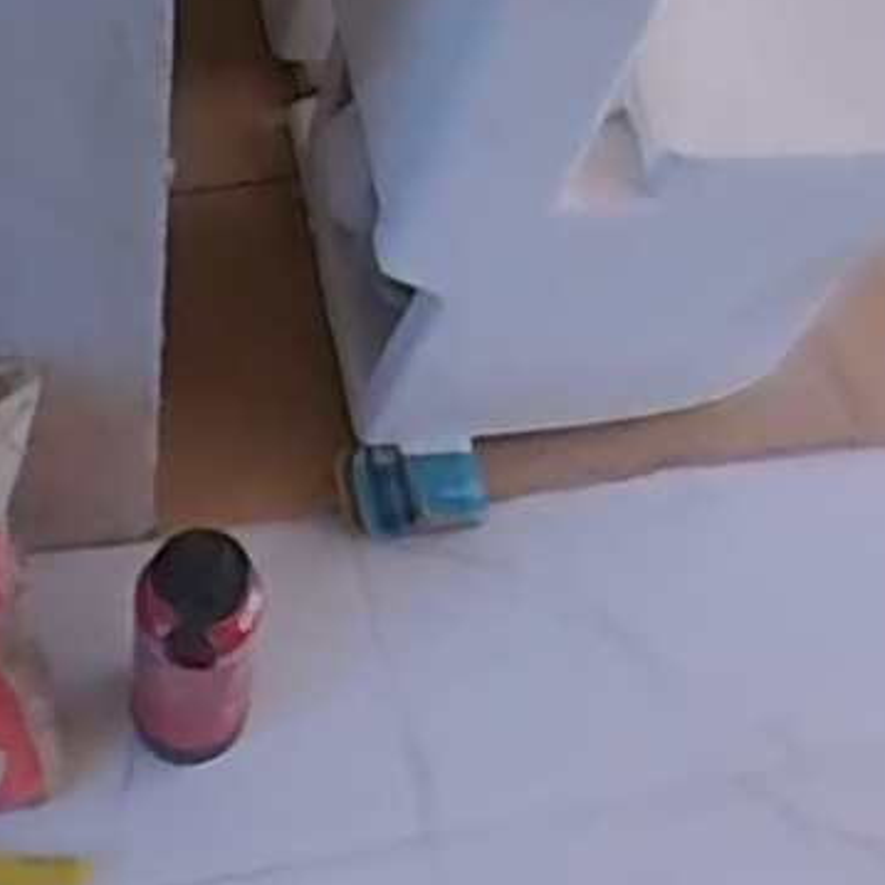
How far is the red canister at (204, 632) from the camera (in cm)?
128.2
